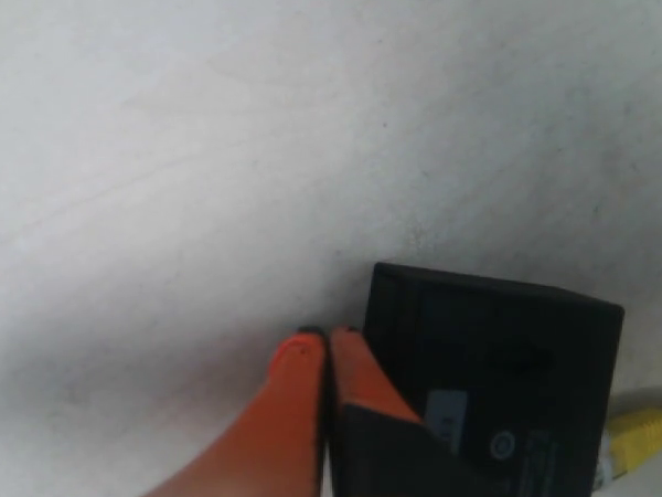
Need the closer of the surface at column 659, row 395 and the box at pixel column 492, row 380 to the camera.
The box at pixel column 492, row 380.
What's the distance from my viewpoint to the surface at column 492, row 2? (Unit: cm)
About 13.9 cm.
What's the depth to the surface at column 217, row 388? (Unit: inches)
About 5.0 in.
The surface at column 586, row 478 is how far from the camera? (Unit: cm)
About 12.4 cm.
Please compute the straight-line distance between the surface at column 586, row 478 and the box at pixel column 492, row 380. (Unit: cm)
About 3.4 cm.
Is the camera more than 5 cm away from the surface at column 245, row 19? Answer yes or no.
Yes.
